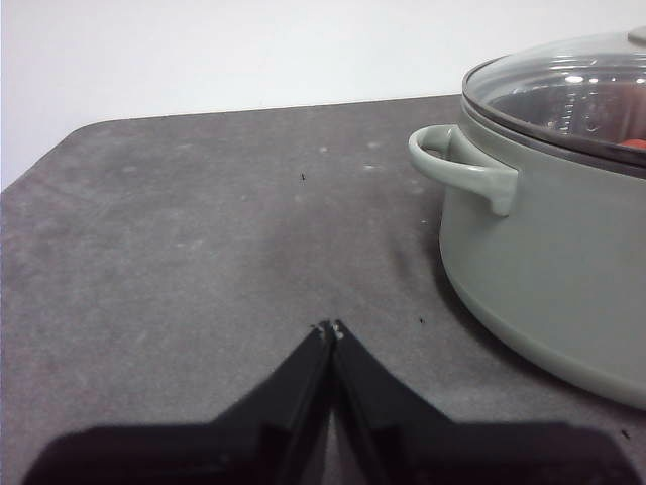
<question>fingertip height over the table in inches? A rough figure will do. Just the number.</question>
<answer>5</answer>
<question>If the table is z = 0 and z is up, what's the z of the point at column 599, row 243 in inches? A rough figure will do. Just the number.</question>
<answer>4</answer>
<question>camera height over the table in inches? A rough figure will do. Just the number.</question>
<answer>8</answer>
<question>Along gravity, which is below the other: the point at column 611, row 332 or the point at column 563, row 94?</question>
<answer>point at column 611, row 332</answer>
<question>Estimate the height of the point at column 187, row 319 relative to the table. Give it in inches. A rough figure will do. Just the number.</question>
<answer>0</answer>
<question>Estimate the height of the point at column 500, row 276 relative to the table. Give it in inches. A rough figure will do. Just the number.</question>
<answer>2</answer>
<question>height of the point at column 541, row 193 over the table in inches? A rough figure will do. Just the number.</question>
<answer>4</answer>
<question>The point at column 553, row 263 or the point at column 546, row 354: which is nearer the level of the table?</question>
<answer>point at column 546, row 354</answer>
